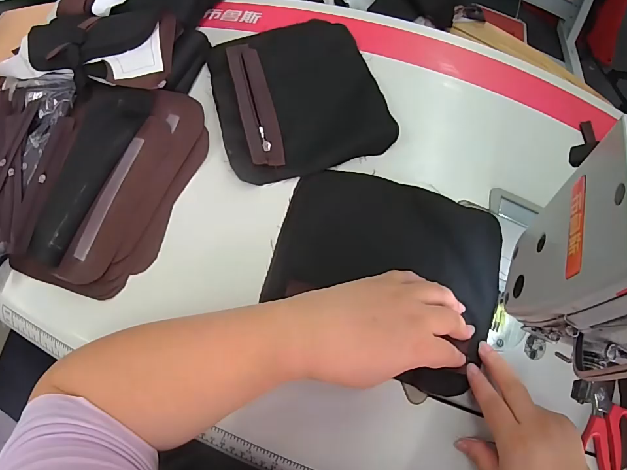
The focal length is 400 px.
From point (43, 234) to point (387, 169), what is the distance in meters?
0.36

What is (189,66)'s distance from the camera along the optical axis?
42.8 cm

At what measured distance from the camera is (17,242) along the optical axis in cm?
35.3

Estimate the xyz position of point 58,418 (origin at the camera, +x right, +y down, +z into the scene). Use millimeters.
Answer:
(-169, 126, 213)

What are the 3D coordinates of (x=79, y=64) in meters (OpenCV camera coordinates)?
(-0.265, -0.215, 0.392)

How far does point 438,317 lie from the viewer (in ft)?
0.93

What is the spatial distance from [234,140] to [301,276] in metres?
0.15

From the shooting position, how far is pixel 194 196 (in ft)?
1.27

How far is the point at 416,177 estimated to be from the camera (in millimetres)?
380

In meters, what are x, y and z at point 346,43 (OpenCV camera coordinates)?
(0.050, -0.228, 0.448)

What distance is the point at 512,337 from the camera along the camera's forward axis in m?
0.33

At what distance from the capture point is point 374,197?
37.8 centimetres

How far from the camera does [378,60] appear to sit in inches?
16.90

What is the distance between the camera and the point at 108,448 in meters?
0.22

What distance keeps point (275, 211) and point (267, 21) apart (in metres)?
0.28
